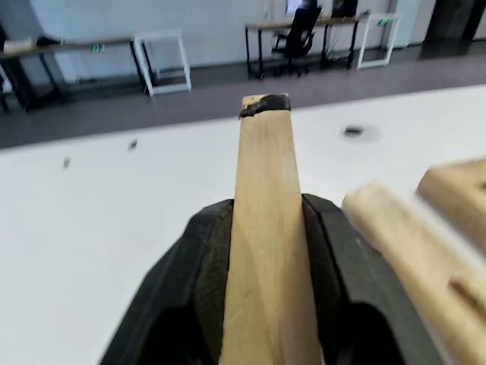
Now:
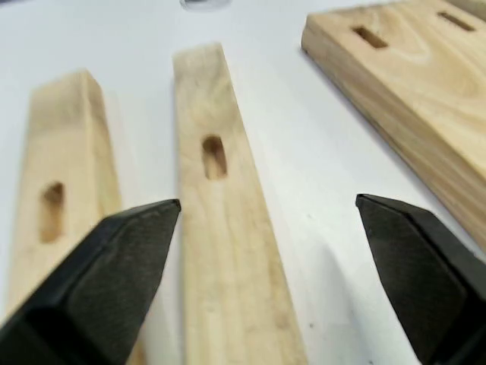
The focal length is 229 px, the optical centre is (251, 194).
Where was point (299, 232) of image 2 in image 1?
out of view
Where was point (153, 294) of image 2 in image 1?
on the gripper
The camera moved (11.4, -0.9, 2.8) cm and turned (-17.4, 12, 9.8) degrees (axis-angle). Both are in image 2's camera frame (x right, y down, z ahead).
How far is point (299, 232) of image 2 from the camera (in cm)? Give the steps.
Match in image 1: out of view, so can't triangulate
Depth by eye ~ 12.5 cm
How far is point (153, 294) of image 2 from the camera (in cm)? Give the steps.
Match in image 1: it moves with the camera, so can't triangulate
Depth by eye ~ 7.6 cm
